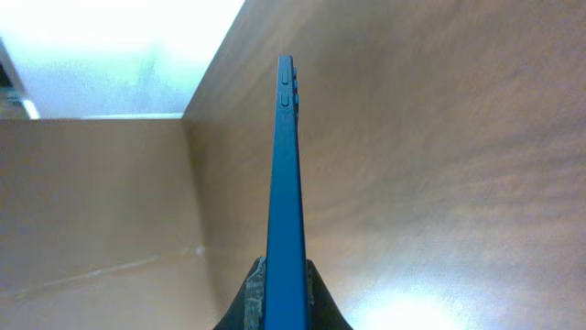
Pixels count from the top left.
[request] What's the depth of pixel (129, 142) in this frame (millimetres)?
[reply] I'd say 859 millimetres.
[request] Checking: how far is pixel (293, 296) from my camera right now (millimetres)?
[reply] It's 65 millimetres away.
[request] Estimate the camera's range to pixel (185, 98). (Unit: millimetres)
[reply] It's roughly 845 millimetres from the lens.
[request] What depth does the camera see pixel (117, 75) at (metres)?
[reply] Roughly 0.669 metres from the viewpoint.
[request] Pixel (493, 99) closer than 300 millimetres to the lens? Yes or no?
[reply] yes
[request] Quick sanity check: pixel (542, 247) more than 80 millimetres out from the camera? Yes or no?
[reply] yes
